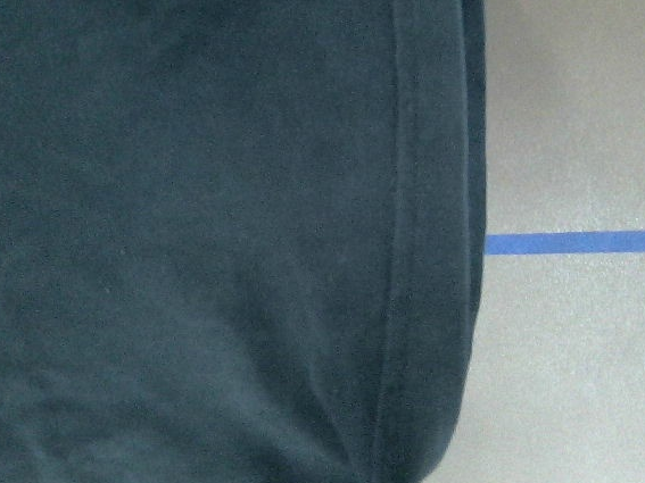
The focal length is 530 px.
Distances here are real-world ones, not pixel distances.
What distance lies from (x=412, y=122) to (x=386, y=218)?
0.032 metres

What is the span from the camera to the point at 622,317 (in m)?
0.232

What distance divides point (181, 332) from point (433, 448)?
0.355ft

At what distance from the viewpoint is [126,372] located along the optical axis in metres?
0.225

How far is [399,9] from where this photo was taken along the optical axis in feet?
0.553

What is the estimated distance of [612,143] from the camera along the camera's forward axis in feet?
0.644

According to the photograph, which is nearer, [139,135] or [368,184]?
[368,184]

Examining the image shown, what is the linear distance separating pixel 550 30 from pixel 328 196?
9.7cm

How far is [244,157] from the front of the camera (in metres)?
0.191

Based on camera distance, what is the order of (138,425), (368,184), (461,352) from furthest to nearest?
(138,425), (368,184), (461,352)

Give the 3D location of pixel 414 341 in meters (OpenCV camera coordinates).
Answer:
(0.027, 0.029, 0.152)

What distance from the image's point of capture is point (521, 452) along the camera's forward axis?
0.285 m

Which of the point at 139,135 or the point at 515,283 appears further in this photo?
the point at 515,283

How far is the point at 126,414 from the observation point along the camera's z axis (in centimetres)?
23.1

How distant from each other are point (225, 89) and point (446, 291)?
10.4cm

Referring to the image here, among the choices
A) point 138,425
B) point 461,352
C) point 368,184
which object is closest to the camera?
point 461,352

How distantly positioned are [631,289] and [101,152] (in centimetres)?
22.6

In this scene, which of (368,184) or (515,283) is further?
(515,283)

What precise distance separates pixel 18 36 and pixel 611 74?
0.216 metres

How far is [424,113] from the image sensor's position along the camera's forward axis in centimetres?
16.6

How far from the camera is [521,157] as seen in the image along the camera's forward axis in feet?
0.673

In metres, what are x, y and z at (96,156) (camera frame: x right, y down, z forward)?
(-0.087, -0.033, 0.204)

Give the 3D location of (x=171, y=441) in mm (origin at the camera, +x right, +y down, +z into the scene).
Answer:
(-65, 86, 228)
